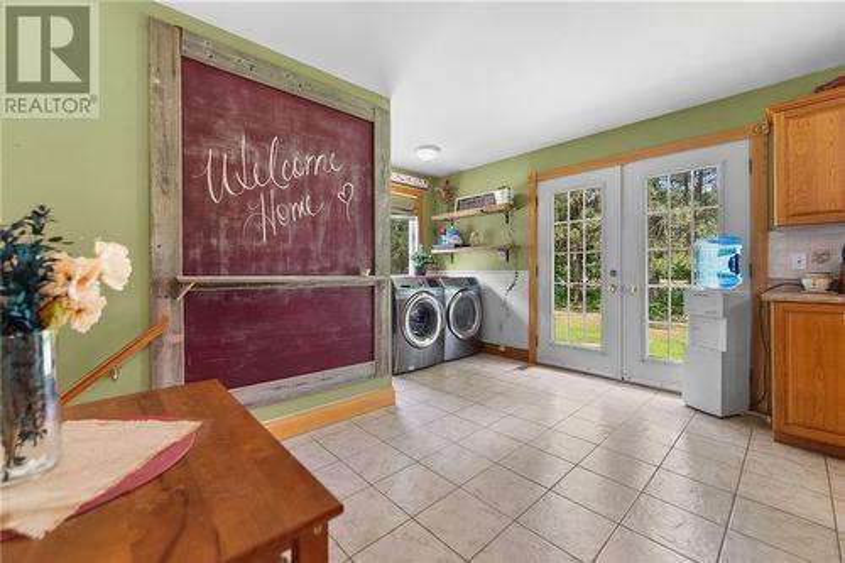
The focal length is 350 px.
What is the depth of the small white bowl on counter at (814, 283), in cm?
231.2
